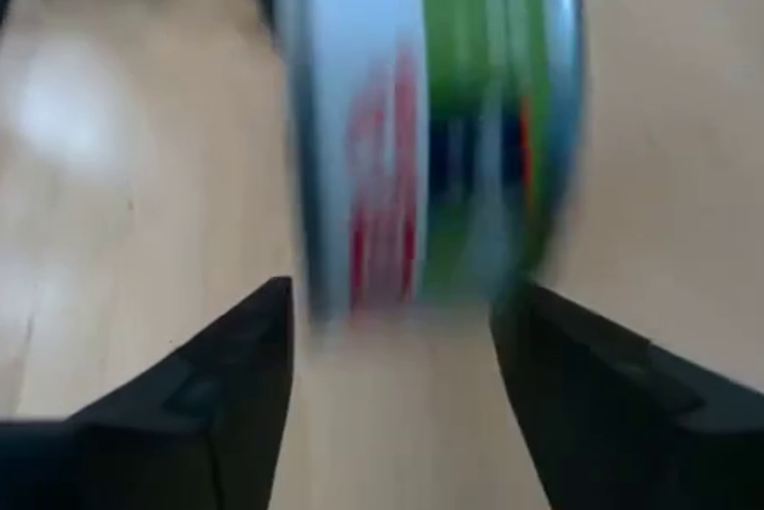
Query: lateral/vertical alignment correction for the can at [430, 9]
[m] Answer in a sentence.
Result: You point straight at the can at [430, 9] after moving 0.002 m right and 0.055 m up.
